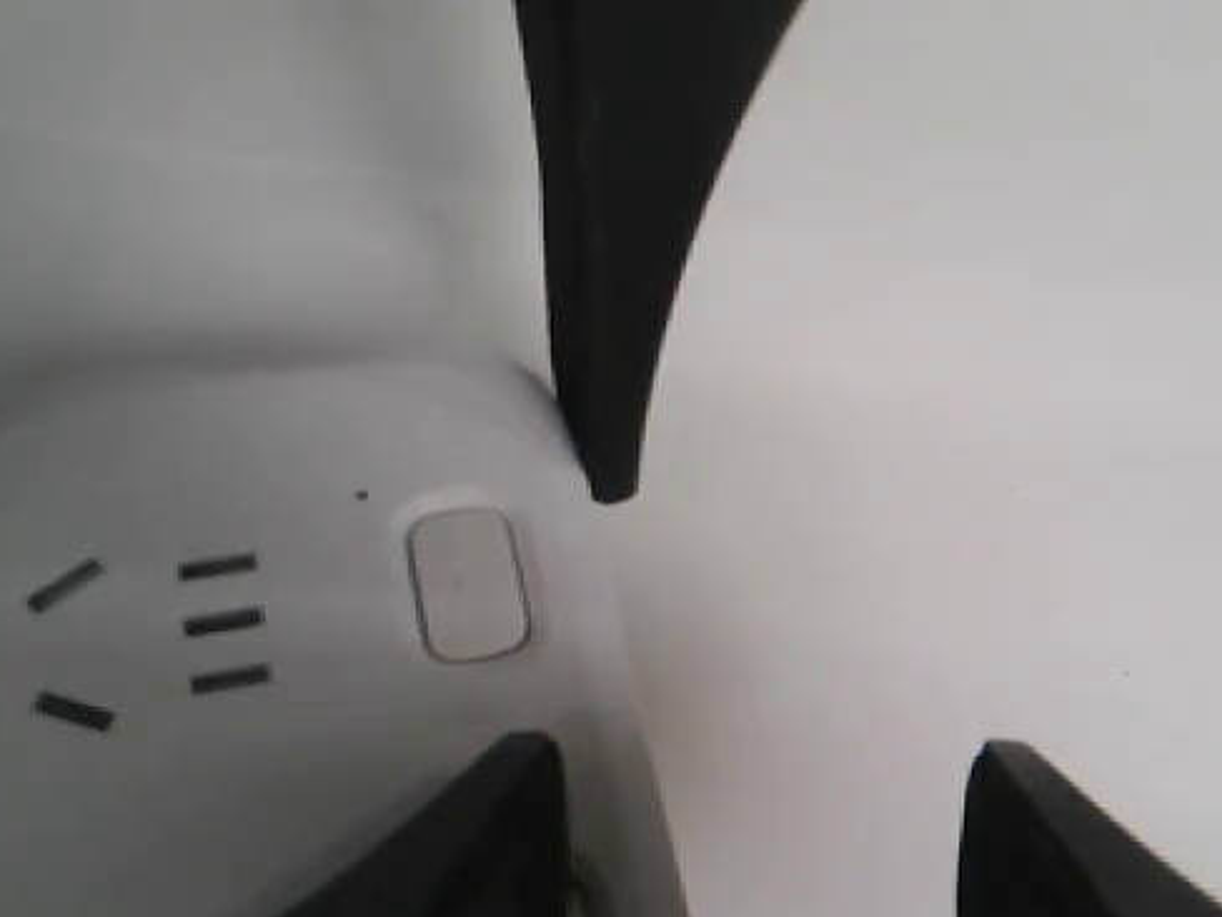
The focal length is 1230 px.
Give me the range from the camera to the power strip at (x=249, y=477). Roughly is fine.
about 5 inches
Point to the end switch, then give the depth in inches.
(x=467, y=582), 5 inches
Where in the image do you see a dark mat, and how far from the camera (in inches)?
I'd need a view that shows the dark mat, and this one doesn't.
